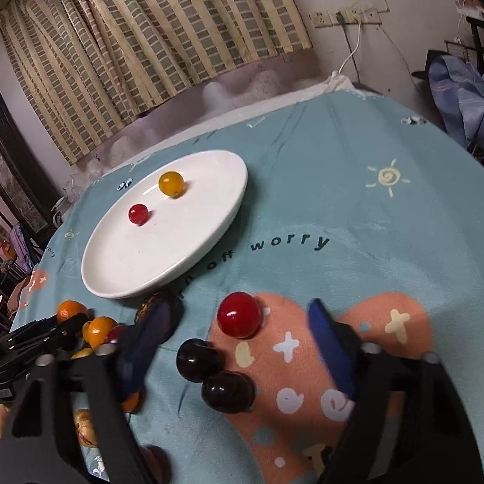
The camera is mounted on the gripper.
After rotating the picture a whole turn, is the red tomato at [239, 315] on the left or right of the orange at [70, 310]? right
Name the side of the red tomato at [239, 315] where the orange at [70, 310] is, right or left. left
